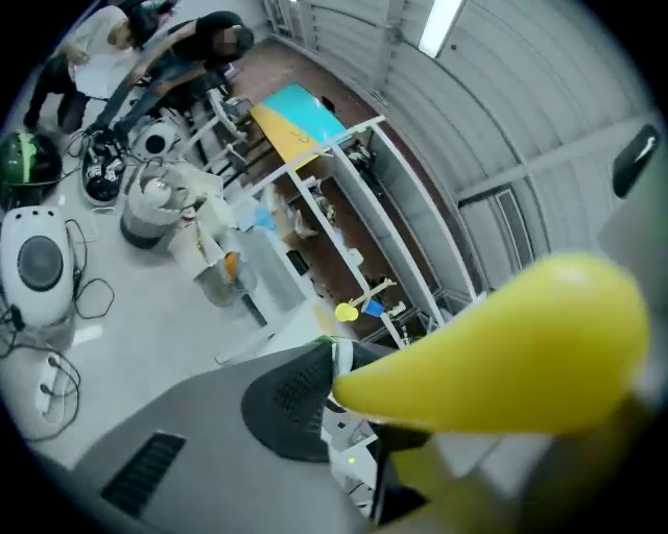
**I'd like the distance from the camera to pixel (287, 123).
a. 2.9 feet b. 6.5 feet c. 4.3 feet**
c.

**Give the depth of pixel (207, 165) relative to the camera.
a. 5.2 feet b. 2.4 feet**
a.

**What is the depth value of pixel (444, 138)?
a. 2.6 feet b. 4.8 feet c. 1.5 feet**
b.

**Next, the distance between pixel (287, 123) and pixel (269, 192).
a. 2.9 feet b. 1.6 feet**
a.

